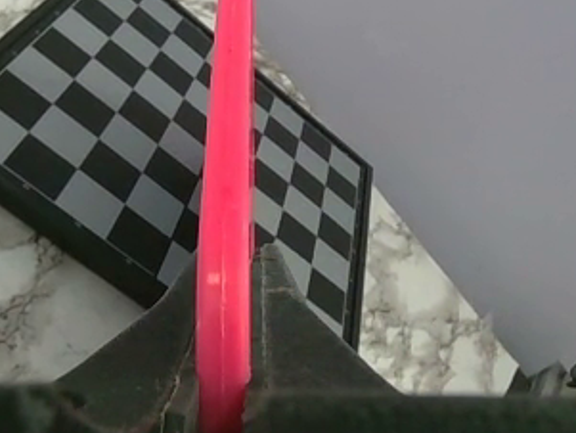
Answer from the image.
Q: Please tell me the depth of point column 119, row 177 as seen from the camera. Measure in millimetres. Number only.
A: 466
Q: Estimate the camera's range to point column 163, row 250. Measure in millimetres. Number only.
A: 456
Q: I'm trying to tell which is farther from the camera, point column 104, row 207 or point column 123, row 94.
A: point column 123, row 94
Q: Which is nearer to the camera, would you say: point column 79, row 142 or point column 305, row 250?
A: point column 79, row 142
